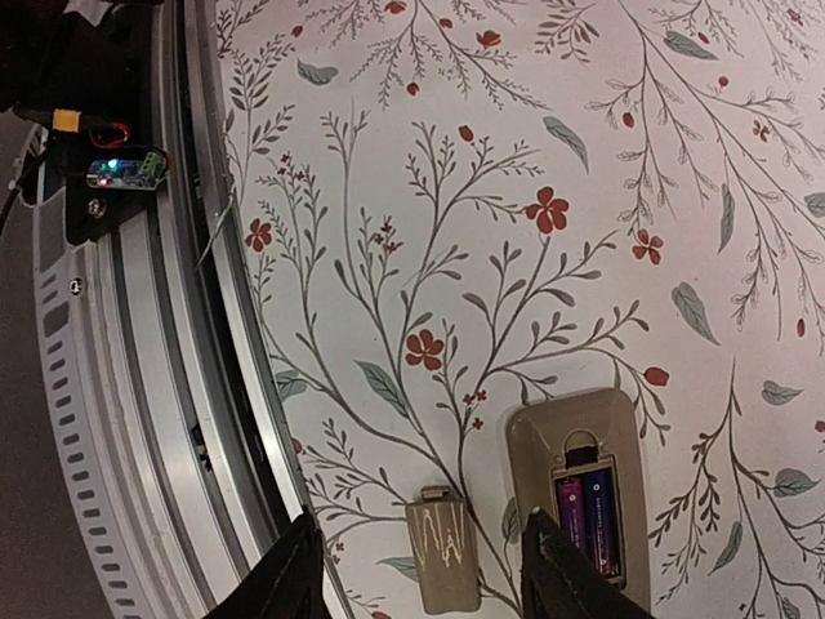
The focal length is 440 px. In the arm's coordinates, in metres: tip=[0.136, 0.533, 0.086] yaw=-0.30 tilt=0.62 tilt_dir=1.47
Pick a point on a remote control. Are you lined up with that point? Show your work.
Remote control: at (535, 471)
Going straight down, the gripper lands at: (447, 470)
Gap right in the image ≈ 0.033 m
Gap up in the image ≈ 0.002 m
Image right, in the arm's axes = (cos(yaw), sin(yaw)) = (cos(-0.30), sin(-0.30)) = (0.955, -0.296)
Image up, in the arm's axes = (-sin(yaw), cos(yaw)) = (0.296, 0.955)
Move = gap right * image right + gap up * image up = 0.033 * (0.955, -0.296) + 0.002 * (0.296, 0.955) = (0.032, -0.008) m
Goal = tip + move = (0.136, 0.533) + (0.032, -0.008) = (0.168, 0.525) m
Length of the move = sqrt(0.032^2 + (-0.008)^2) = 0.033 m
Lined up (within 0.02 m)? 0.033 >= 0.02, so no
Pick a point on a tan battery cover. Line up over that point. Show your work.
Tan battery cover: at (442, 553)
Going straight down, the gripper lands at: (447, 470)
Gap right in the image ≈ -0.002 m
Gap up in the image ≈ -0.034 m
Image right, in the arm's axes = (cos(yaw), sin(yaw)) = (cos(-0.30), sin(-0.30)) = (0.955, -0.296)
Image up, in the arm's axes = (-sin(yaw), cos(yaw)) = (0.296, 0.955)
Move = gap right * image right + gap up * image up = -0.002 * (0.955, -0.296) + (-0.034) * (0.296, 0.955) = (-0.012, -0.032) m
Goal = tip + move = (0.136, 0.533) + (-0.012, -0.032) = (0.124, 0.501) m
Length of the move = sqrt((-0.012)^2 + (-0.032)^2) = 0.034 m
Lined up already (within 0.02 m)? 0.034 >= 0.02, so no
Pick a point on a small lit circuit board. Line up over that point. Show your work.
Small lit circuit board: at (123, 168)
Going straight down, the gripper lands at: (447, 470)
Gap right in the image ≈ -0.165 m
Gap up in the image ≈ 0.146 m
Image right, in the arm's axes = (cos(yaw), sin(yaw)) = (cos(-0.30), sin(-0.30)) = (0.955, -0.296)
Image up, in the arm's axes = (-sin(yaw), cos(yaw)) = (0.296, 0.955)
Move = gap right * image right + gap up * image up = -0.165 * (0.955, -0.296) + 0.146 * (0.296, 0.955) = (-0.114, 0.188) m
Goal = tip + move = (0.136, 0.533) + (-0.114, 0.188) = (0.022, 0.721) m
Length of the move = sqrt((-0.114)^2 + 0.188^2) = 0.220 m
Lined up already (within 0.02 m)? 0.220 >= 0.02, so no
